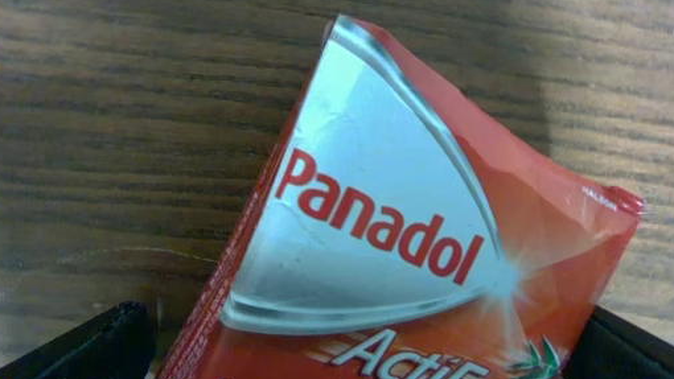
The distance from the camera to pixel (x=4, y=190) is 9.5 cm.
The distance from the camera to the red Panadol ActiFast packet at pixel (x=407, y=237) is 7.2 cm.
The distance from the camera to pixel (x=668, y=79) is 12.4 cm.
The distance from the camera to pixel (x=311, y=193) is 6.8 cm.
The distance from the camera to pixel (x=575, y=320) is 8.0 cm.
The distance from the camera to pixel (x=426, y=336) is 7.5 cm.
